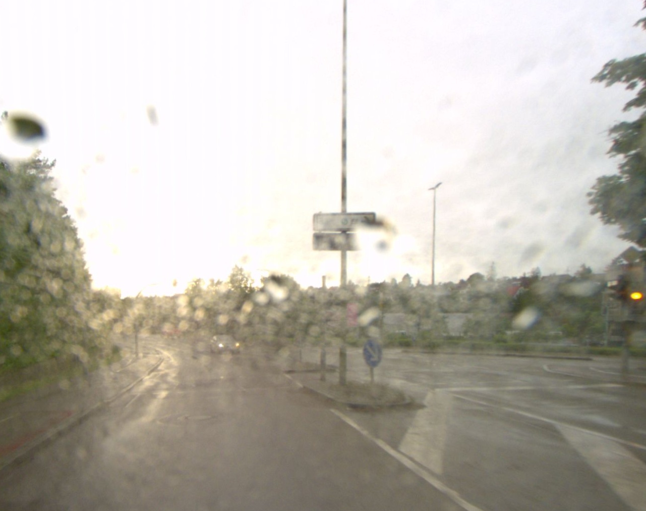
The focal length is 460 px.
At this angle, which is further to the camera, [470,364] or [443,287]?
[443,287]

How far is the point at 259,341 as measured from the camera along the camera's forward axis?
4999cm

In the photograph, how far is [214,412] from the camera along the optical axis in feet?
30.2

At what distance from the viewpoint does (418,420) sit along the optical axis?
8697mm

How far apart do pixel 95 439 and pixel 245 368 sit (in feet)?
49.7

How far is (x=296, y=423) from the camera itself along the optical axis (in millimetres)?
8214

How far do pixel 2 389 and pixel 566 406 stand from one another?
1391 cm

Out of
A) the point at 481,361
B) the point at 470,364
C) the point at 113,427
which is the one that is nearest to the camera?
the point at 113,427

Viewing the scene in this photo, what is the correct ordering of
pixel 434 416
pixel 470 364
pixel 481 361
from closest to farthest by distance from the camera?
pixel 434 416, pixel 470 364, pixel 481 361

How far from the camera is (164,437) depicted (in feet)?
22.5

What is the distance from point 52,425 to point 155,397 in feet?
15.9

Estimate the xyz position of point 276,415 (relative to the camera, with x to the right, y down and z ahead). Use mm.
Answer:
(-936, 3218, 9021)

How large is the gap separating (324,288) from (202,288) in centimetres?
5895

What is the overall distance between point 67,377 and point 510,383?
15299 mm

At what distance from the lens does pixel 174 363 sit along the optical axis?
25.4 meters

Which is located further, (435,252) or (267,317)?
(267,317)

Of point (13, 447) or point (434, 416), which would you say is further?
point (434, 416)

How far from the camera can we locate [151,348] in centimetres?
4004

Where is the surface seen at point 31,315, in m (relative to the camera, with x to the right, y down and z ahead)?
(-11.77, 2.20, 16.38)

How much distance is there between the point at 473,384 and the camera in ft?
49.5

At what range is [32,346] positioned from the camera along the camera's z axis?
15.8 meters

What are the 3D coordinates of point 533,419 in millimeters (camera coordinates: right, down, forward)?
(3665, 3007, 9083)

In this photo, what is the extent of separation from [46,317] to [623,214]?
21362mm
